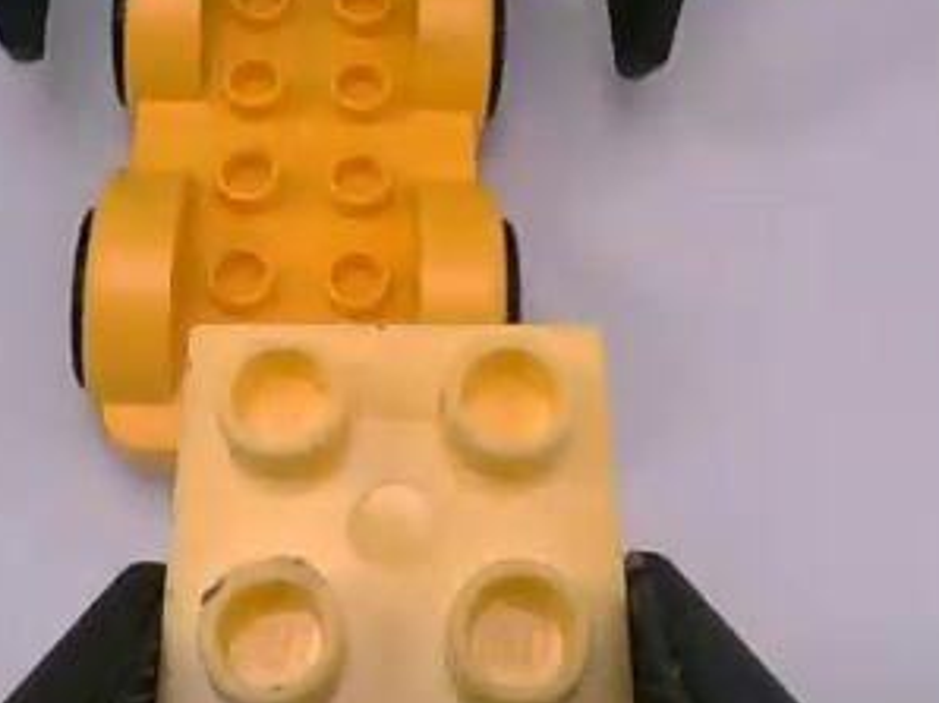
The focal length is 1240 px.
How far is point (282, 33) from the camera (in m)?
0.194
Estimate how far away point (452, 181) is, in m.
0.183
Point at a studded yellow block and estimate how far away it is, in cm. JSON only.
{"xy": [392, 695], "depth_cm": 8.2}
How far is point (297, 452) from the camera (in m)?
0.088
